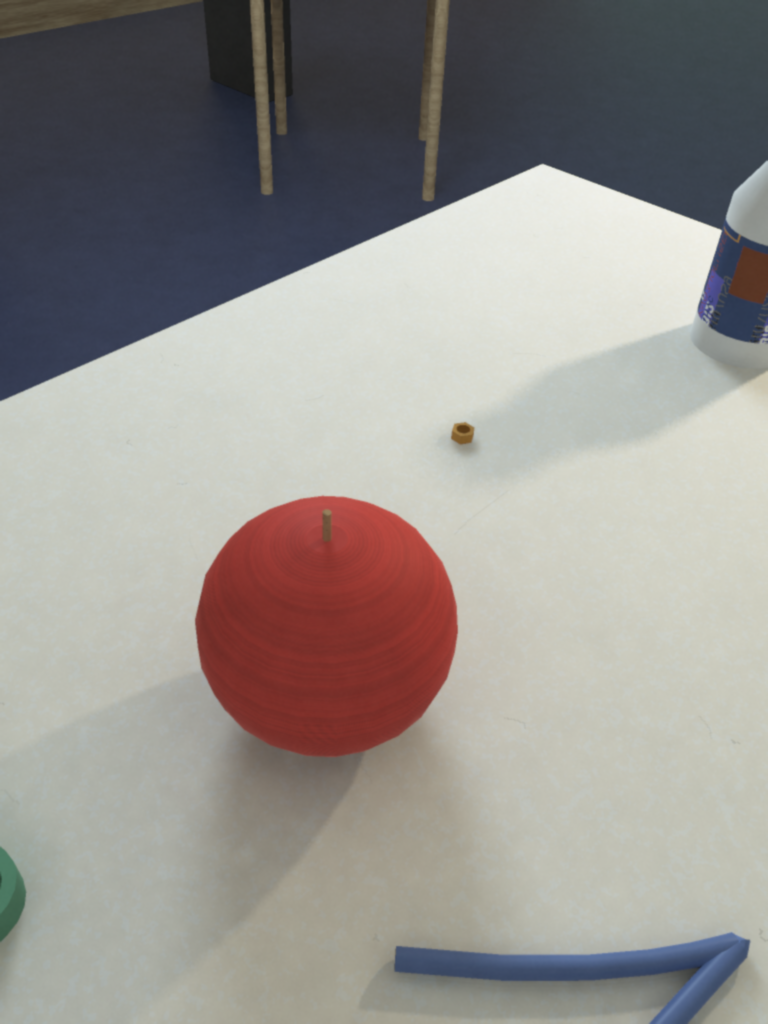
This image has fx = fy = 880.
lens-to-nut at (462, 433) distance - 40 cm.
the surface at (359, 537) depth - 25 cm.
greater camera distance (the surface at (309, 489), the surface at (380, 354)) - The surface at (380, 354).
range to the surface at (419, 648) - 25 cm.
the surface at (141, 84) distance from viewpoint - 259 cm.
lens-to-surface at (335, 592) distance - 24 cm.
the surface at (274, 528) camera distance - 26 cm.
